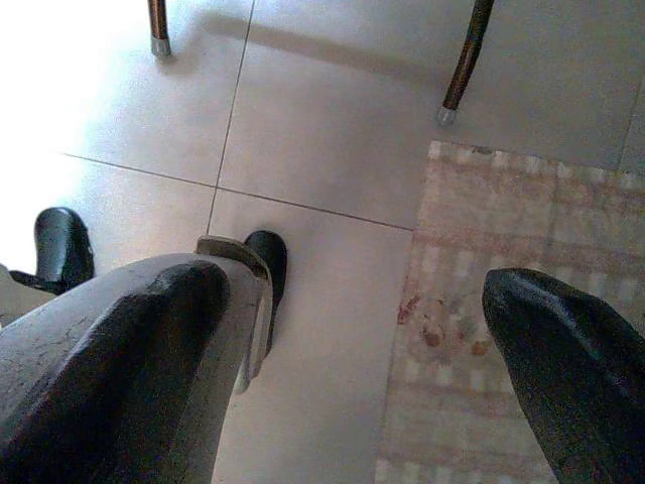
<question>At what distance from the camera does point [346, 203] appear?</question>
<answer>0.606 meters</answer>
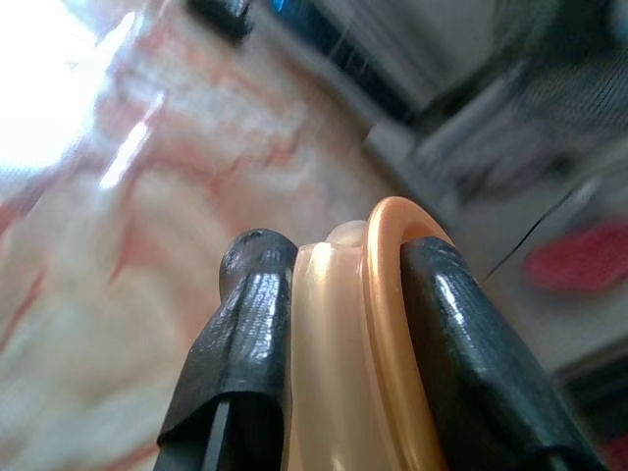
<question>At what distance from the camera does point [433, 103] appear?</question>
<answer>0.910 meters</answer>
